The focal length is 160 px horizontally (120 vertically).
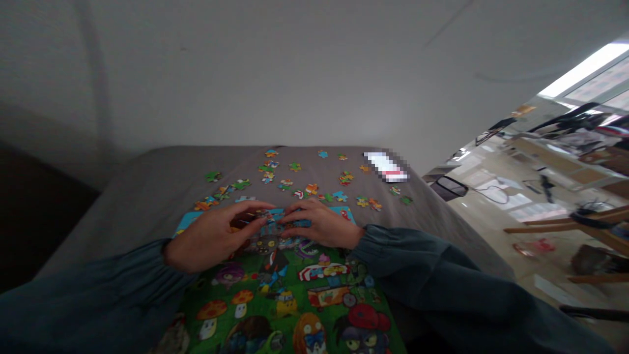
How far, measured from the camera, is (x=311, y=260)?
0.246m

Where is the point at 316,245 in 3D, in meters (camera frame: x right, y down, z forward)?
(-0.005, 0.152, 0.265)

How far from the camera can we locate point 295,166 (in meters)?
0.408

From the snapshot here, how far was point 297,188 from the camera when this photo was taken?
0.354 metres

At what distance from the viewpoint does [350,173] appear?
1.413ft

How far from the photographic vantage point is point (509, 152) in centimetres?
339.4

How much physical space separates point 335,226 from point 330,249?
0.235ft

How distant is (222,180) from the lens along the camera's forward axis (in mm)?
326

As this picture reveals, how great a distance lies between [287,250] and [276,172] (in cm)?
21.8

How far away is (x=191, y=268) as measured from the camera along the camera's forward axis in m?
0.170

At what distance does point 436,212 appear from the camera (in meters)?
0.376

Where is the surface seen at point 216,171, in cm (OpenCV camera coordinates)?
(-22.2, -1.7, 34.0)

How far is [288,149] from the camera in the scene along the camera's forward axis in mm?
461

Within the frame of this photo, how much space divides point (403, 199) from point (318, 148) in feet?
1.005

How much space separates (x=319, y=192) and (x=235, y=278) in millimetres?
231

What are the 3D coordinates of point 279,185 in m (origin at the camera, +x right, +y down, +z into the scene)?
(-0.090, 0.022, 0.352)

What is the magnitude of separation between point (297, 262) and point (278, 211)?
11.6cm
